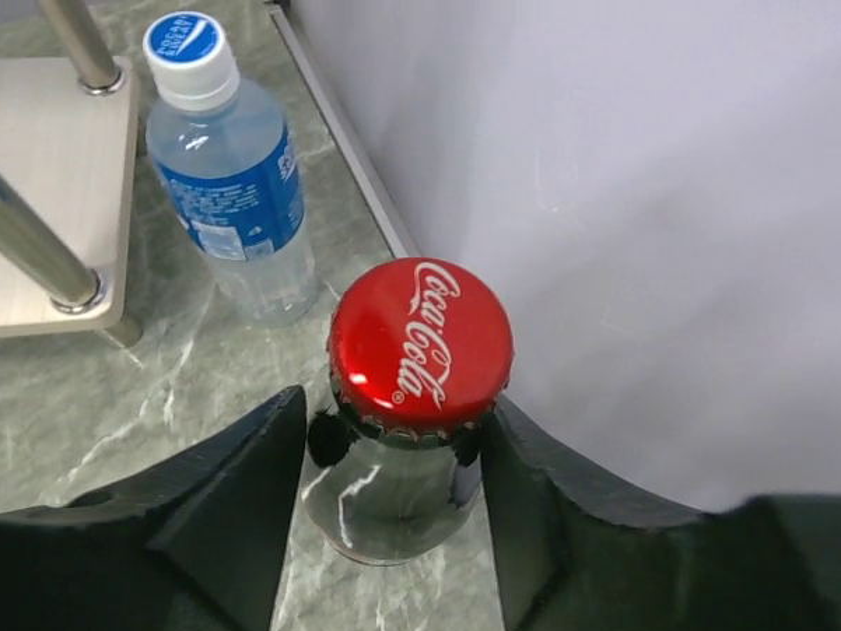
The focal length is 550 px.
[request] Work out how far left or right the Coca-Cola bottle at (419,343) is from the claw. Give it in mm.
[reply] right by 7 millimeters
